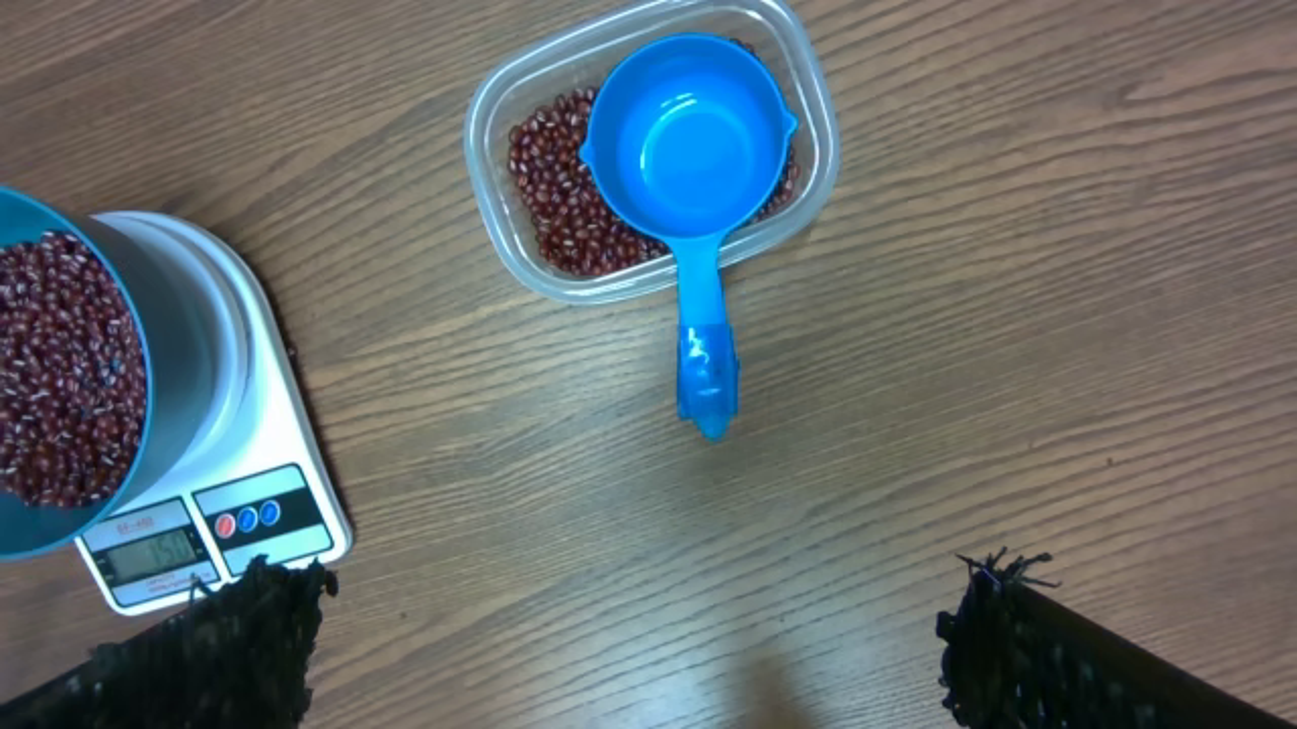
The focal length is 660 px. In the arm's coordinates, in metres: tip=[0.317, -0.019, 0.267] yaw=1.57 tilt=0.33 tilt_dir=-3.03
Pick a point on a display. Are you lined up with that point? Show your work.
Display: at (159, 553)
Where the gripper would land: (664, 376)
Error right in the picture ~ -0.293 m
Error up in the picture ~ -0.105 m
Picture right, in the arm's axes = (cos(yaw), sin(yaw)) = (cos(1.57), sin(1.57)) = (0.001, 1.000)
Picture up, in the arm's axes = (-sin(yaw), cos(yaw)) = (-1.000, 0.001)
Move = error right * picture right + error up * picture up = -0.293 * (0.001, 1.000) + (-0.105) * (-1.000, 0.001) = (0.105, -0.293) m
Target = tip + move = (0.317, -0.019) + (0.105, -0.293) = (0.422, -0.312) m
Length of the move = sqrt(0.105**2 + (-0.293)**2) = 0.311 m
Lined up (within 0.02 m)? 0.311 >= 0.02, so no
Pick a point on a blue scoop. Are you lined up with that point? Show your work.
Blue scoop: at (692, 118)
Where the gripper would land: (664, 376)
Error right in the picture ~ 0.013 m
Error up in the picture ~ 0.132 m
Picture right, in the arm's axes = (cos(yaw), sin(yaw)) = (cos(1.57), sin(1.57)) = (0.001, 1.000)
Picture up, in the arm's axes = (-sin(yaw), cos(yaw)) = (-1.000, 0.001)
Move = error right * picture right + error up * picture up = 0.013 * (0.001, 1.000) + 0.132 * (-1.000, 0.001) = (-0.132, 0.013) m
Target = tip + move = (0.317, -0.019) + (-0.132, 0.013) = (0.185, -0.006) m
Length of the move = sqrt((-0.132)**2 + 0.013**2) = 0.133 m
Lined up (within 0.02 m)? 0.133 >= 0.02, so no
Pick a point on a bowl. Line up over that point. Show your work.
Bowl: at (570, 61)
Where the gripper would land: (664, 376)
Error right in the picture ~ -0.043 m
Error up in the picture ~ 0.150 m
Picture right, in the arm's axes = (cos(yaw), sin(yaw)) = (cos(1.57), sin(1.57)) = (0.001, 1.000)
Picture up, in the arm's axes = (-sin(yaw), cos(yaw)) = (-1.000, 0.001)
Move = error right * picture right + error up * picture up = -0.043 * (0.001, 1.000) + 0.150 * (-1.000, 0.001) = (-0.150, -0.043) m
Target = tip + move = (0.317, -0.019) + (-0.150, -0.043) = (0.167, -0.062) m
Length of the move = sqrt((-0.150)**2 + (-0.043)**2) = 0.156 m
Lined up before moving (within 0.02 m)? 0.156 >= 0.02, so no
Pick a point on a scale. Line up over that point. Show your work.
Scale: at (240, 505)
Where the gripper would land: (664, 376)
Error right in the picture ~ -0.240 m
Error up in the picture ~ -0.074 m
Picture right, in the arm's axes = (cos(yaw), sin(yaw)) = (cos(1.57), sin(1.57)) = (0.001, 1.000)
Picture up, in the arm's axes = (-sin(yaw), cos(yaw)) = (-1.000, 0.001)
Move = error right * picture right + error up * picture up = -0.240 * (0.001, 1.000) + (-0.074) * (-1.000, 0.001) = (0.074, -0.240) m
Target = tip + move = (0.317, -0.019) + (0.074, -0.240) = (0.391, -0.259) m
Length of the move = sqrt(0.074**2 + (-0.240)**2) = 0.251 m
Lined up before moving (within 0.02 m)? 0.251 >= 0.02, so no
